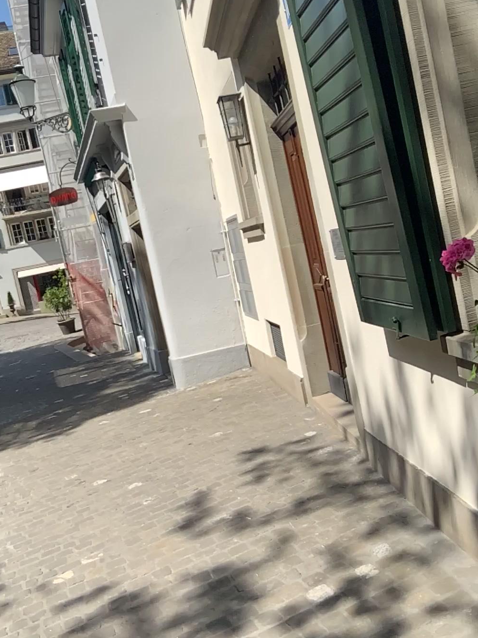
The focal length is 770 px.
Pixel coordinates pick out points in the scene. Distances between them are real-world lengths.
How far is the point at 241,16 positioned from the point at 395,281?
98.5 inches

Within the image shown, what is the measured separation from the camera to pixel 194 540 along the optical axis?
3681 millimetres

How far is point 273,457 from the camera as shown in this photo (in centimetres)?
461

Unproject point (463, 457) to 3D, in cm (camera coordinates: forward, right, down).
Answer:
(270, 80, 50)

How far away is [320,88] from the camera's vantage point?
9.17 feet

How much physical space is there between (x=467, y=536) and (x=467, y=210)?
1.20m

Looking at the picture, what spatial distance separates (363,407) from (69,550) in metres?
1.69

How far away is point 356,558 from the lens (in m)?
3.02

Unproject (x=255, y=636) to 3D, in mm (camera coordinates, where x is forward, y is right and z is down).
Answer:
(2642, 58, 1098)

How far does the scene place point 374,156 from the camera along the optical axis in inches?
99.1

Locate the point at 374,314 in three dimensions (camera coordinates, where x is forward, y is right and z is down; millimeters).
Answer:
(2971, 528, -19)

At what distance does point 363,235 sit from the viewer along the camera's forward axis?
2.83 m

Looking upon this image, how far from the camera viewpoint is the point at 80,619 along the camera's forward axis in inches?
124

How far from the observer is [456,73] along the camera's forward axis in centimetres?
228

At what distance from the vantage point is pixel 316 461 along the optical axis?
4.33 m

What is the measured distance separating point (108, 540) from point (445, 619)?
6.70 feet
